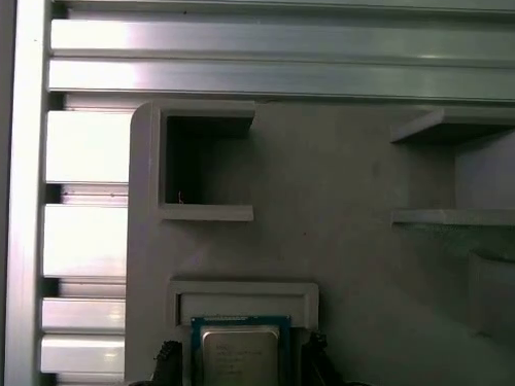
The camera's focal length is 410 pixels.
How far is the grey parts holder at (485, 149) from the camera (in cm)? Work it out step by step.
Real span ≈ 3.9 cm
Opposite edges: (467, 107), (467, 224)
Span in the image = 224 - 107 = 117 px
Depth = focal length * real span / span in the image = 410 * 3.9 / 117 = 13.7 cm
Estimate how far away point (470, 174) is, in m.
0.159
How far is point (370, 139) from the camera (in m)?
0.170
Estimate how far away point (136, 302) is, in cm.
16.6
